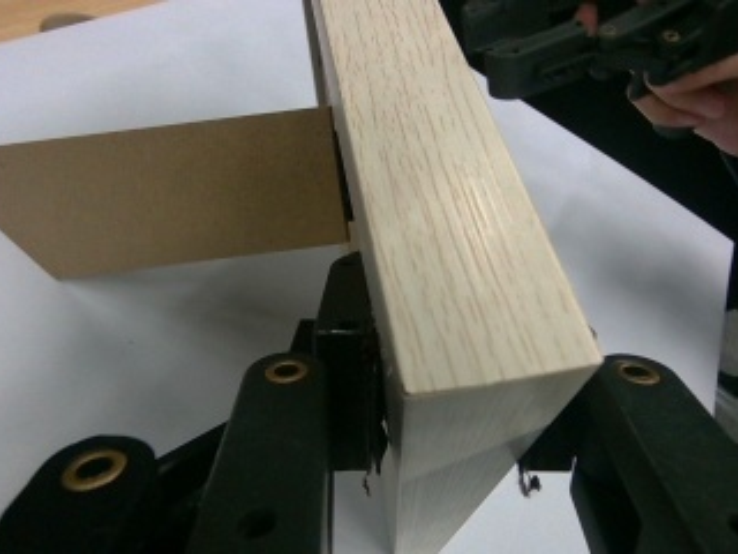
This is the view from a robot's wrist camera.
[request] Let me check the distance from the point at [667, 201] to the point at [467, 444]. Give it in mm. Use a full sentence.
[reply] The distance from the point at [667, 201] to the point at [467, 444] is 486 millimetres.
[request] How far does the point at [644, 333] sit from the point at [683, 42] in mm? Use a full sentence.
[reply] The actual distance between the point at [683, 42] and the point at [644, 333] is close to 215 millimetres.
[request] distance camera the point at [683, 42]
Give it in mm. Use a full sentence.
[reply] The distance between the camera and the point at [683, 42] comes out to 189 millimetres.
